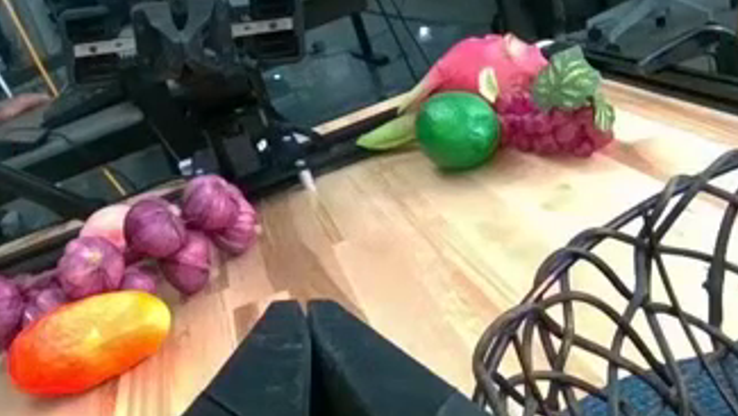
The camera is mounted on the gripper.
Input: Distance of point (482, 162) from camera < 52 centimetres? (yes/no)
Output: No.
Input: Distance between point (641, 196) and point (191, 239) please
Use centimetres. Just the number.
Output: 32.8
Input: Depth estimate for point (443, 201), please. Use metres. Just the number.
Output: 0.612
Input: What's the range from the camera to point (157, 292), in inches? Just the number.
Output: 23.7
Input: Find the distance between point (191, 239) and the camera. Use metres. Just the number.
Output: 0.580
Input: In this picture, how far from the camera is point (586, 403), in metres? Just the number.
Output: 0.358
